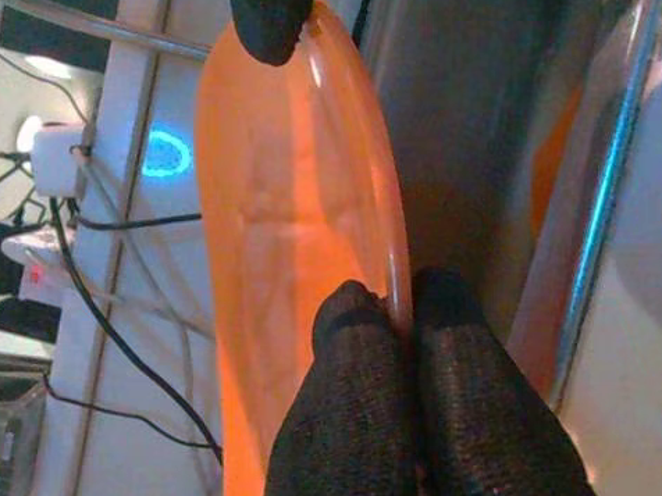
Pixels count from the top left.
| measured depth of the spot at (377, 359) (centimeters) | 7 |
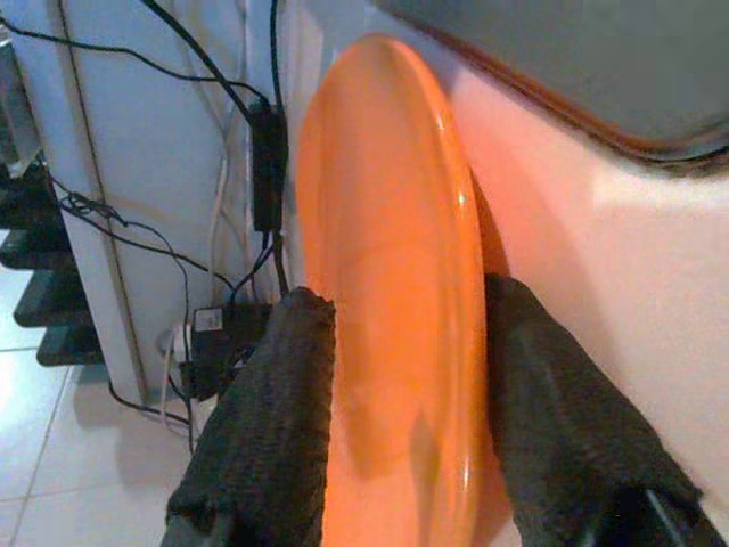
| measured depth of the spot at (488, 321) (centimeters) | 8 |
